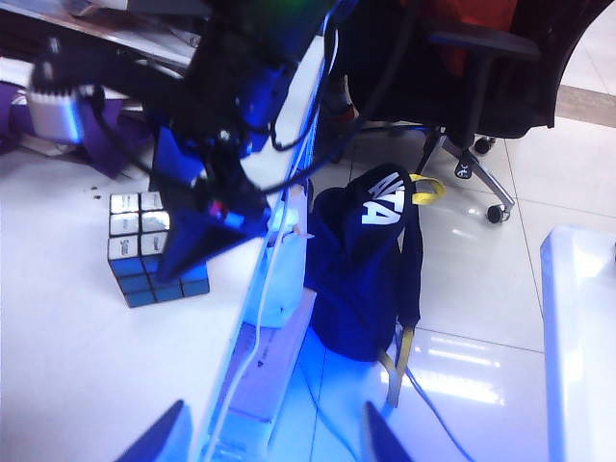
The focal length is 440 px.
distance camera to pixel <200, 94>:
23 centimetres
viewer distance to pixel <307, 35>:
23 centimetres
true distance pixel <485, 239> to pixel <308, 124>:
107 centimetres
measured depth of pixel <308, 124>:
48 centimetres
pixel <80, 54> depth from viewpoint:
22 centimetres
